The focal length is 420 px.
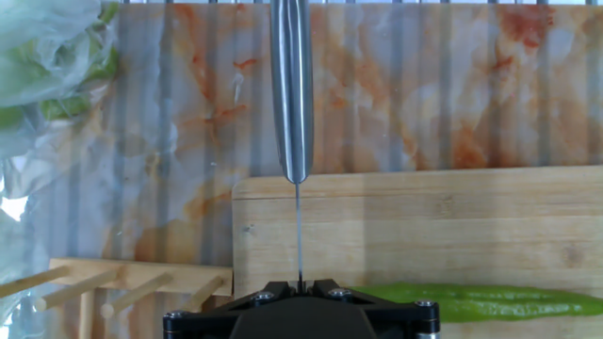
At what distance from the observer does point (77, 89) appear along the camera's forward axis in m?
0.355

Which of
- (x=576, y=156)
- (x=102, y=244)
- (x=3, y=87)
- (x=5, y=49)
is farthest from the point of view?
(x=102, y=244)

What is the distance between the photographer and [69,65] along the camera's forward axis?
335 millimetres

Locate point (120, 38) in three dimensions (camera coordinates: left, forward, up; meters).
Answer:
(0.165, 0.381, 0.123)

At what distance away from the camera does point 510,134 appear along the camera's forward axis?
1.168 ft

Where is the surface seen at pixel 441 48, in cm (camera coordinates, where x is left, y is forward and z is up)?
(-11.6, 36.2, 10.8)

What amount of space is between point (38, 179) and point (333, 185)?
0.867ft

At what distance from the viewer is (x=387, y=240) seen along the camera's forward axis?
0.342 meters

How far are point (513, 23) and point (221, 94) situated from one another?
0.836 ft

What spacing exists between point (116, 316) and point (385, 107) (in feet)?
0.968

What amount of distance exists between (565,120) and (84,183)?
0.416m

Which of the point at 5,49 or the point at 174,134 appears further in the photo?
the point at 174,134

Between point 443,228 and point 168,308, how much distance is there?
0.791 feet

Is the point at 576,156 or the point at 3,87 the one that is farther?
the point at 576,156

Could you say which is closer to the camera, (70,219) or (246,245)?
(246,245)

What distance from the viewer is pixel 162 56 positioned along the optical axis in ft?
1.241

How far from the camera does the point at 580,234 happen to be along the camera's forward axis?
333 millimetres

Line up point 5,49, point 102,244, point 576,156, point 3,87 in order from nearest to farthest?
point 5,49
point 3,87
point 576,156
point 102,244

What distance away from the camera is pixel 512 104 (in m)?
0.357

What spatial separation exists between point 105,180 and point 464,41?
1.092 ft

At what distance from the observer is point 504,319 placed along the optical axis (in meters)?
0.307

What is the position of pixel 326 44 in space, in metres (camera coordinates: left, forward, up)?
(-0.018, 0.369, 0.113)

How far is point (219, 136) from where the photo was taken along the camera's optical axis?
14.64 inches
